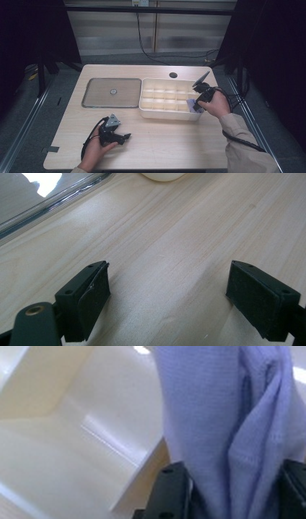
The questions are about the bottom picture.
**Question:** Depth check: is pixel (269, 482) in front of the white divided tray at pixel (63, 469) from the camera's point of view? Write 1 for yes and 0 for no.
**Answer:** 1

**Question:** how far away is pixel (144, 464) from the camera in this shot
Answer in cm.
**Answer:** Approximately 12.7cm.

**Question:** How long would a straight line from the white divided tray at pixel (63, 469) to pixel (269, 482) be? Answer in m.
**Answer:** Approximately 0.081m.

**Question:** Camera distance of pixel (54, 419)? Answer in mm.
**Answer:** Approximately 180mm.

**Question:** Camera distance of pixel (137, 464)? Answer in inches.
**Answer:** Approximately 7.0in.

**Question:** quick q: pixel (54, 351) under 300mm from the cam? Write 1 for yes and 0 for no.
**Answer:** 1

